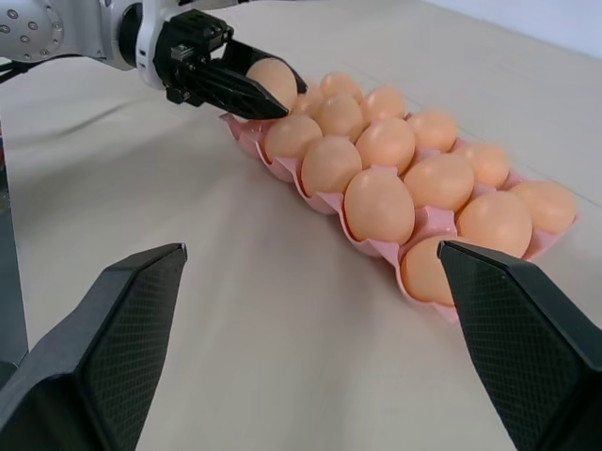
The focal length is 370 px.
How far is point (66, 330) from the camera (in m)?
0.061
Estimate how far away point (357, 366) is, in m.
0.194
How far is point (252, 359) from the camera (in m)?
0.193
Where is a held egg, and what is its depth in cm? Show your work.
Location: (273, 80)
Edge pixels: (256, 62), (297, 95)
Apparent size = sqrt((297 - 256)^2 + (95 - 62)^2) = 53 px
Real size: about 3.7 cm
Distance = focal length * real size / apparent size = 370 * 3.7 / 53 = 25.8 cm
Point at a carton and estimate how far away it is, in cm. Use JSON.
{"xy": [320, 202], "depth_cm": 24.1}
